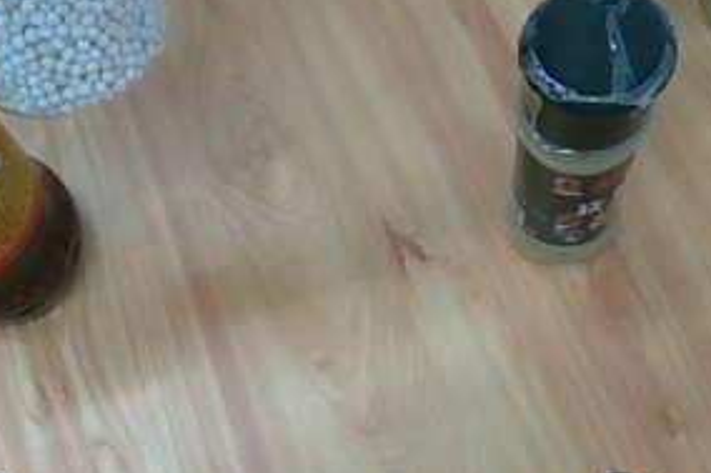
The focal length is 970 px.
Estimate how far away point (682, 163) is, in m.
0.35
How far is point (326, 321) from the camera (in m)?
0.35
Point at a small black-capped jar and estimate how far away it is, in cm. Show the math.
Pixel: (602, 41)
Edge pixels: (517, 119), (647, 126)
Apparent span = sqrt((647 - 517)^2 + (126 - 119)^2) = 130 px
Real span ≈ 3.5 cm
Distance from the camera = focal length * real span / apparent span = 970 * 3.5 / 130 = 26.1 cm
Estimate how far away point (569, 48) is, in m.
0.25
